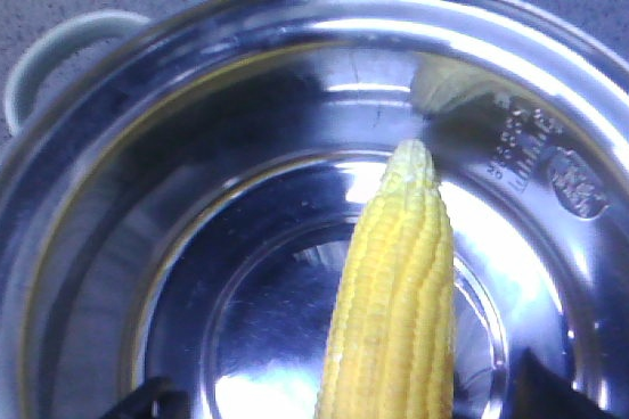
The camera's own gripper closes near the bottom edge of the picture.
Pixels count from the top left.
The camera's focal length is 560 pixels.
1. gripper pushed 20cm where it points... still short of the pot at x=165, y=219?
no
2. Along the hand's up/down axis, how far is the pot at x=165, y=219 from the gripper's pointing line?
up by 0.6cm
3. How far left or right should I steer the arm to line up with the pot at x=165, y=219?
left by 7.3cm
